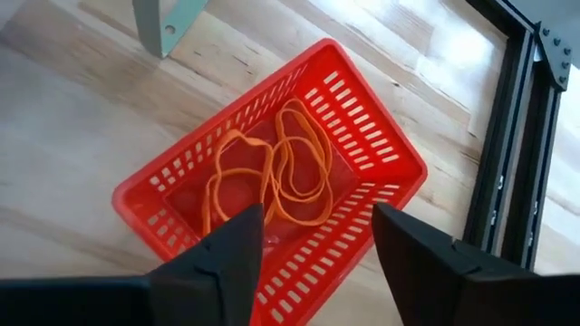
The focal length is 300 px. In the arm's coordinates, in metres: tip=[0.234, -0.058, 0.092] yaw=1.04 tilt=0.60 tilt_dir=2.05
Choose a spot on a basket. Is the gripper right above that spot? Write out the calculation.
Basket: pixel (379, 168)
Going straight down, the gripper lands at: (259, 207)
Gap right in the picture ≈ 0.086 m
Gap up in the picture ≈ 0.028 m
Picture right, in the arm's axes = (cos(yaw), sin(yaw)) = (cos(1.04), sin(1.04)) = (0.506, 0.862)
Picture up, in the arm's axes = (-sin(yaw), cos(yaw)) = (-0.862, 0.506)
Move = gap right × picture right + gap up × picture up = 0.086 × (0.506, 0.862) + 0.028 × (-0.862, 0.506) = (0.019, 0.088) m
Target = tip + move = (0.234, -0.058) + (0.019, 0.088) = (0.253, 0.030) m
Length of the move = √(0.019² + 0.088²) = 0.090 m
Lined up (within 0.02 m)? 0.090 ≥ 0.02, so no
